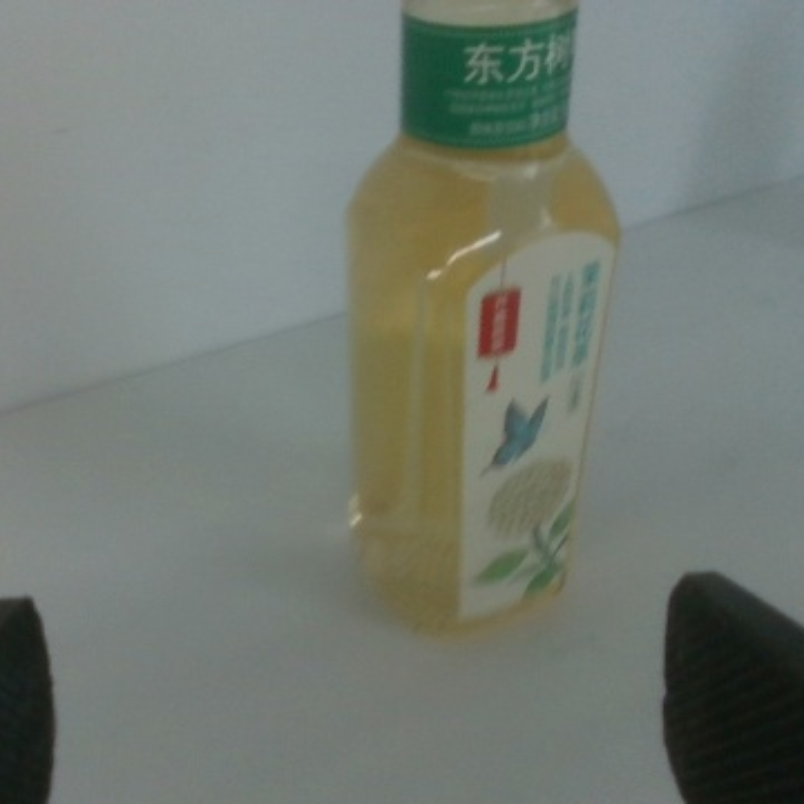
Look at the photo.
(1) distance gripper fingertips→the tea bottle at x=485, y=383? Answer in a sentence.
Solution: The tea bottle at x=485, y=383 is located 133 millimeters from the end effector's fingertips.
